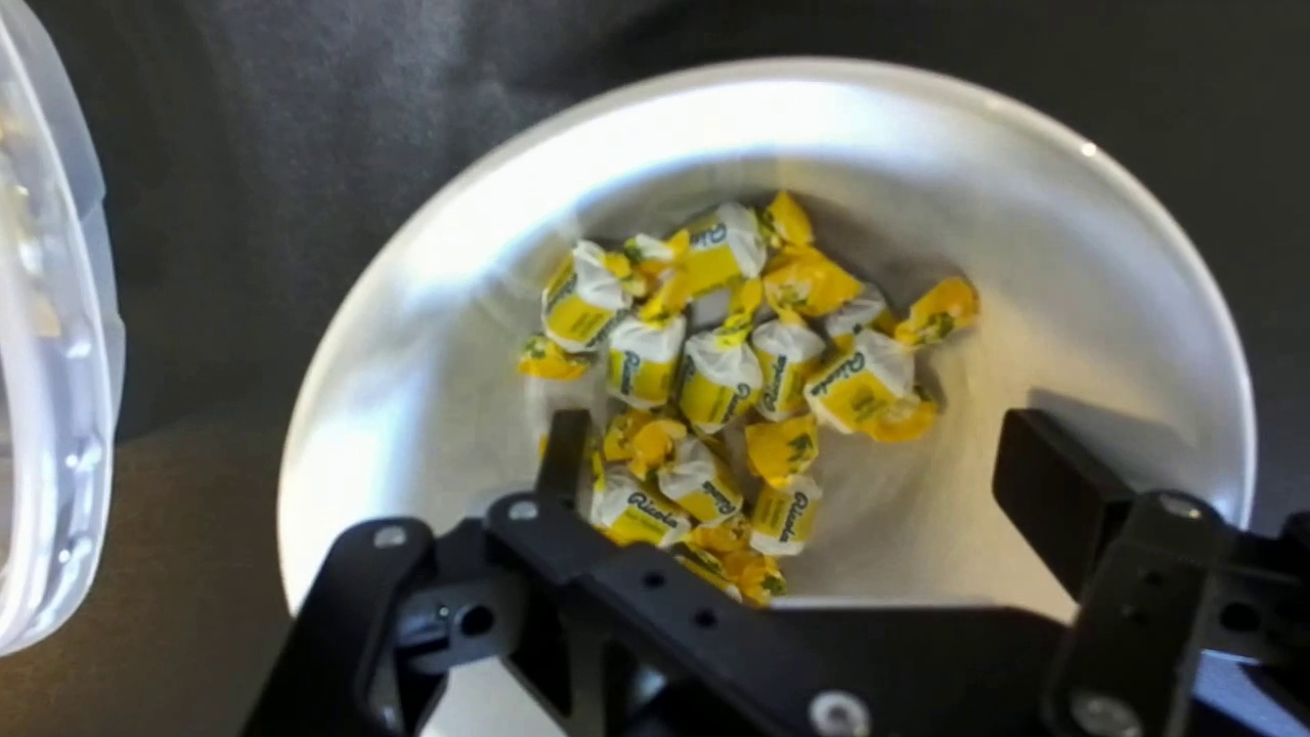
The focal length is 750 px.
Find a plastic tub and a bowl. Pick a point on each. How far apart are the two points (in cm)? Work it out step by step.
Plastic tub: pixel (61, 326), depth ≈ 13.3 cm
Bowl: pixel (934, 175), depth ≈ 13.0 cm
Difference across the image ≈ 15.6 cm
Depth difference = 13.3 - 13.0 = 0.3 cm
Total distance = √(difference across the image² + depth difference²) = √(15.6² + 0.3²) = 15.6 cm
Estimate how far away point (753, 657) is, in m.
0.08
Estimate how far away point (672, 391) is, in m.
0.17
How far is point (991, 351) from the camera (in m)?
0.16
